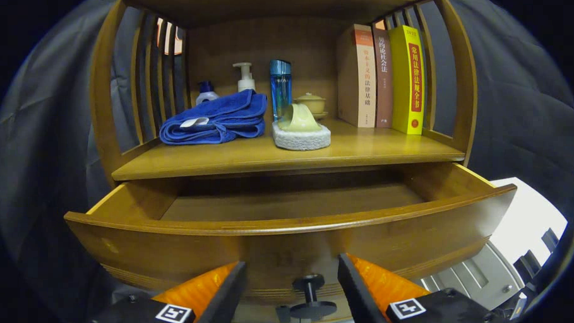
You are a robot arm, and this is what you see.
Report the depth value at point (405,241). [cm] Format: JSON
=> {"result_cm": 13.6}
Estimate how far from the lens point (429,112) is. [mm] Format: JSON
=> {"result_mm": 330}
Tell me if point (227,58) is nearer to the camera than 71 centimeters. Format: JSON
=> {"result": true}
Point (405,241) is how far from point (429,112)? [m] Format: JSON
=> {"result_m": 0.330}
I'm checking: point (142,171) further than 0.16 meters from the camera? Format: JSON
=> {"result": true}
